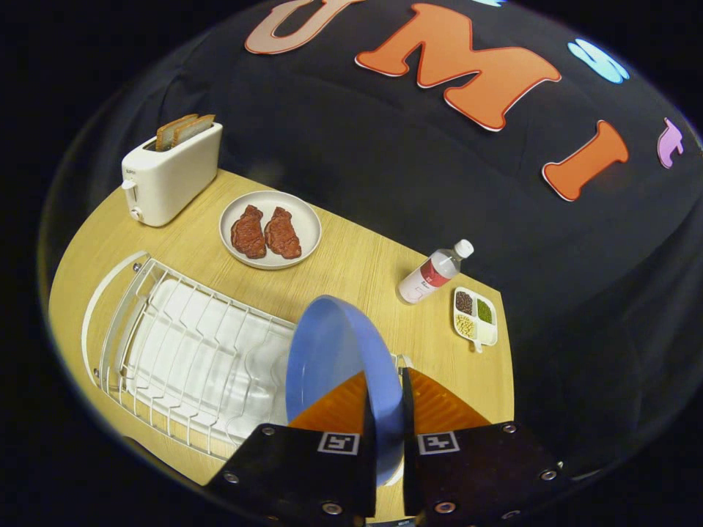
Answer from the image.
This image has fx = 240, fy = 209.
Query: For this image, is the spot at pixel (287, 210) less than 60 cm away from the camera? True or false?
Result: true
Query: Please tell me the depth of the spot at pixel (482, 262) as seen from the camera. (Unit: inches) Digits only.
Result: 24.2
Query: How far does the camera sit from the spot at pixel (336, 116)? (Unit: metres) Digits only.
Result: 0.414
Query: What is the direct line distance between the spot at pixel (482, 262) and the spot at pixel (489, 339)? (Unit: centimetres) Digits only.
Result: 26.9
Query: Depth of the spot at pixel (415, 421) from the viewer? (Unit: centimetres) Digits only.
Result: 7.7
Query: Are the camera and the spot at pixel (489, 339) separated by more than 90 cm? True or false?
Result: false
